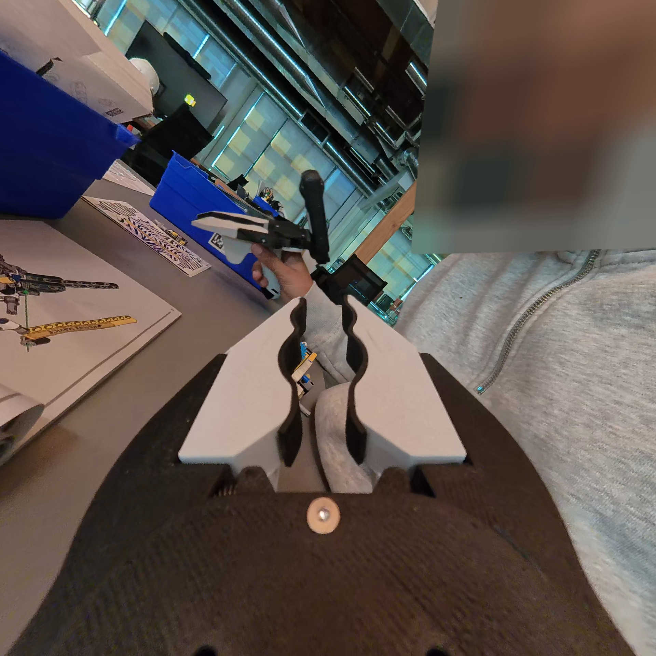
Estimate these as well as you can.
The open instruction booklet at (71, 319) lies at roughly 16.9 centimeters from the camera.
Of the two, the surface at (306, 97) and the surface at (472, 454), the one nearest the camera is the surface at (472, 454).
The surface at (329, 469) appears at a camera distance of 22.6 centimeters.
